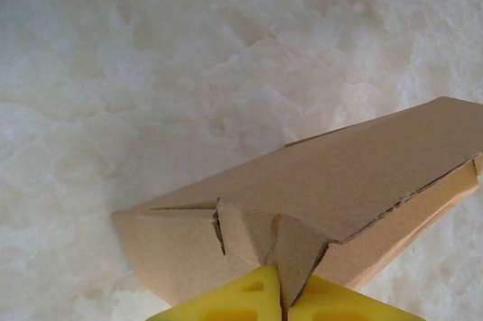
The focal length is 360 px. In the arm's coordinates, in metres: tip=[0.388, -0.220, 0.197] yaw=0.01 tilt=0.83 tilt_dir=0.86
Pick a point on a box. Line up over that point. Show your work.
Box: at (298, 254)
Where the gripper would land: (210, 262)
Offset right in the picture ≈ -0.005 m (as if seen from straight overhead; perspective puts the point's pixel right of the landing spot)
Offset up in the picture ≈ 0.010 m
Picture right, in the arm's axes = (cos(yaw), sin(yaw)) = (cos(0.01), sin(0.01)) = (1.000, 0.010)
Picture up, in the arm's axes = (-sin(yaw), cos(yaw)) = (-0.010, 1.000)
Move = offset right × picture right + offset up × picture up = -0.005 × (1.000, 0.010) + 0.010 × (-0.010, 1.000) = (-0.005, 0.010) m
Goal = tip + move = (0.388, -0.220) + (-0.005, 0.010) = (0.383, -0.210) m
Distance to move = √((-0.005)² + 0.010²) = 0.011 m
Lined up before the move (within 0.02 m)? 0.011 < 0.02, so yes
